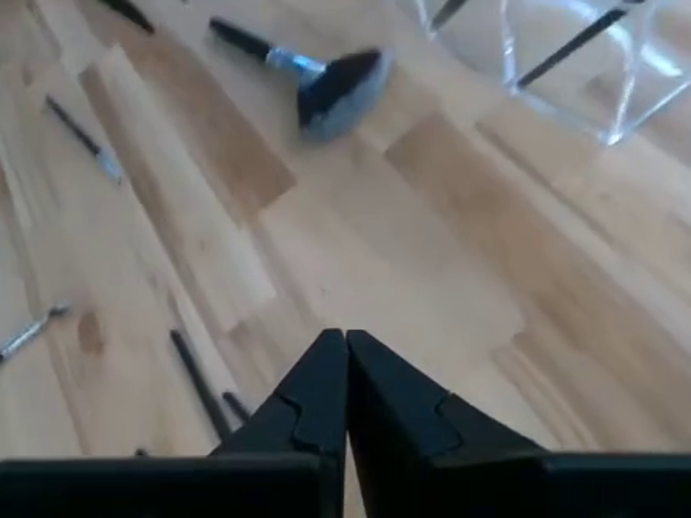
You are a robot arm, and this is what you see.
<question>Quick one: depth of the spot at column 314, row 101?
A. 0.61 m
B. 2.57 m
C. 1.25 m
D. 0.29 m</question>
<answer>D.</answer>
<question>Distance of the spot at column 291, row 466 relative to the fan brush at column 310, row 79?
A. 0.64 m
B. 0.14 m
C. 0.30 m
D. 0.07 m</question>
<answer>C.</answer>
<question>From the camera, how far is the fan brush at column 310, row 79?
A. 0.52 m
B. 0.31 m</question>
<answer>B.</answer>
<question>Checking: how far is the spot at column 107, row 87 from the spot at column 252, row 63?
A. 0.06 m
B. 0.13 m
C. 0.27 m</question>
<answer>B.</answer>
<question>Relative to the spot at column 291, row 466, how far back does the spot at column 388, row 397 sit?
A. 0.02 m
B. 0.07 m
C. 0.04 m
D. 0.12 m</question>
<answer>C.</answer>
